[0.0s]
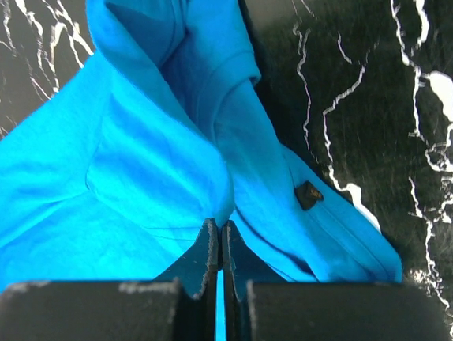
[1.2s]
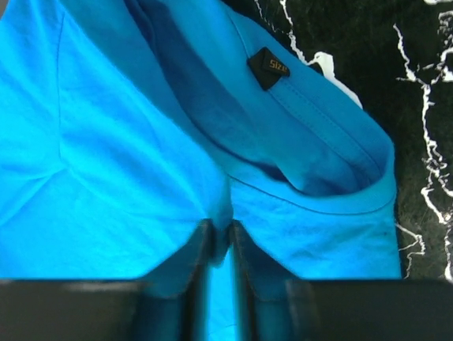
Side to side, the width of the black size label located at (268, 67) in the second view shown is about 14 mm.
